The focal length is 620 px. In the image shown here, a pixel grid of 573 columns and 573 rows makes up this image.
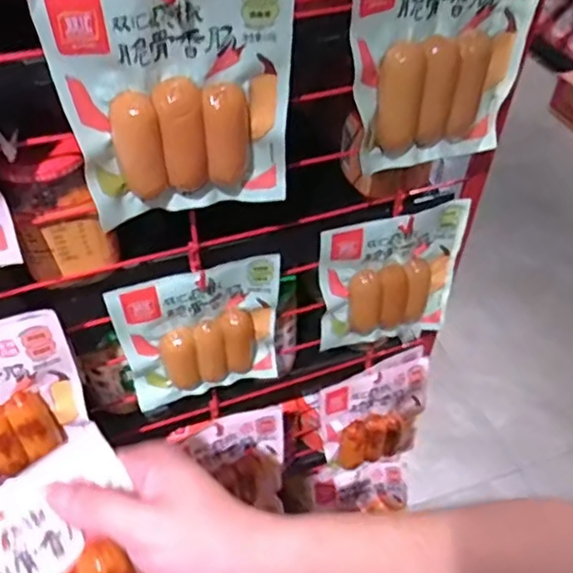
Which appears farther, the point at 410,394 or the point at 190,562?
the point at 410,394

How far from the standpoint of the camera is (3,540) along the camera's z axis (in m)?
0.338

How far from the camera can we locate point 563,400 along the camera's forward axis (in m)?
1.774

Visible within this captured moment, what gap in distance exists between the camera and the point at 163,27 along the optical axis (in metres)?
0.323

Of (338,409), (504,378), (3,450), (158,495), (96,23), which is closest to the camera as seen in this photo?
(96,23)

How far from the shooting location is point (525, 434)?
1695 millimetres

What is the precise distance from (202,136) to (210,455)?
371 millimetres

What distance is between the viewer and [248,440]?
63.9 centimetres

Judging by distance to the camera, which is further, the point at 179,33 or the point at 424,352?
the point at 424,352

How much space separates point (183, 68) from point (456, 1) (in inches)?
6.74

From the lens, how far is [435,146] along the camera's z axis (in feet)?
1.424

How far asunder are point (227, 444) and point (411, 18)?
431mm

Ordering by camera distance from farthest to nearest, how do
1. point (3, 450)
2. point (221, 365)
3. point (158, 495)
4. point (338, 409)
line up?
point (338, 409), point (221, 365), point (3, 450), point (158, 495)

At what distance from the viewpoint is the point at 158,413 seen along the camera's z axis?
0.617 metres

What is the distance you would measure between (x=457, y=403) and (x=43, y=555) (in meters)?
1.578

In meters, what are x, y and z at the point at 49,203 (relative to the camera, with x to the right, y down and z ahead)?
(-0.153, -0.053, 0.402)

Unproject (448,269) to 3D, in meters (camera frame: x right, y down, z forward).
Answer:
(0.147, -0.015, 0.565)

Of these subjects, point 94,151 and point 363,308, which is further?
point 363,308

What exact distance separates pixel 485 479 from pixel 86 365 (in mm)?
1364

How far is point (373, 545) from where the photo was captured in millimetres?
349

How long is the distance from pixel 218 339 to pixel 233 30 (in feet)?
0.838

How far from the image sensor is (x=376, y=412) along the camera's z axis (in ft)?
2.230

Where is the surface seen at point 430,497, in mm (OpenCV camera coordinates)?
(374, 547, 1612)
